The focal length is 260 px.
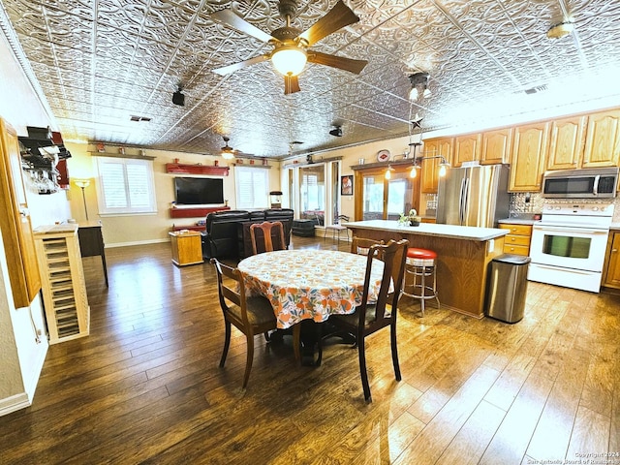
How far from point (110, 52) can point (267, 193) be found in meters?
6.94

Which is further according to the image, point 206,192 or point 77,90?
point 206,192

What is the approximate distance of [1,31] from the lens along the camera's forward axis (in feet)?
6.72

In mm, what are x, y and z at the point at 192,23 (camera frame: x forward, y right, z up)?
(2043, -914, 1622)

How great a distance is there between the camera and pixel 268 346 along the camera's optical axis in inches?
91.7

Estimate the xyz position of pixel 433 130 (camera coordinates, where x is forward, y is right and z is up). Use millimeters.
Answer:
(5426, 2548, 2108)

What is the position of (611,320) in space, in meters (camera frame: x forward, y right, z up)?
(2.71, 3.11, -0.90)

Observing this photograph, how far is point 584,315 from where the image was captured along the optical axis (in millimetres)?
2820

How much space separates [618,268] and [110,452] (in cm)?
525

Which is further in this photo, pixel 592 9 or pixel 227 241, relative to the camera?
pixel 227 241

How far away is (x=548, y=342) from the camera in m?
2.32

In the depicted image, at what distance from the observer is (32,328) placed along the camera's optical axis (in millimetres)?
1988

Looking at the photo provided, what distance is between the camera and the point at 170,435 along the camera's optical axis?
1450 millimetres

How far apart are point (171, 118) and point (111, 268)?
293 cm

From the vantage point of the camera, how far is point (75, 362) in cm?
209

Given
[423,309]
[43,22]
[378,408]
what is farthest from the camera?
[423,309]

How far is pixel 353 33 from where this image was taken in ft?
7.17

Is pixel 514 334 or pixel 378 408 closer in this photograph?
pixel 378 408

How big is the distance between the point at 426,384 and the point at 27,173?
11.9 feet

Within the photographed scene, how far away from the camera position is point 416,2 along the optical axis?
1.84m

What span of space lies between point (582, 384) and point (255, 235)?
9.37 ft

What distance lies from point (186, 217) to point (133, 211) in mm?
1322

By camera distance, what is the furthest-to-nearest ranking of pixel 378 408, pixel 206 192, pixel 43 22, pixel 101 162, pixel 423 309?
pixel 206 192 → pixel 101 162 → pixel 423 309 → pixel 43 22 → pixel 378 408
